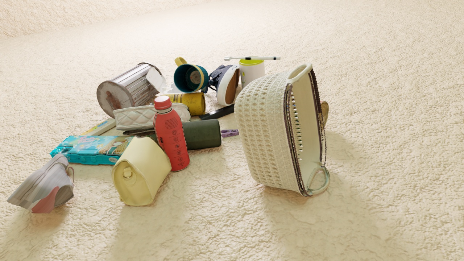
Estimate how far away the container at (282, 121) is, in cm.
66.3
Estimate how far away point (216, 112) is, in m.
0.991
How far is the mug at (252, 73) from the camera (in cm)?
110.1
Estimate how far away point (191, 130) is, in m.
0.804
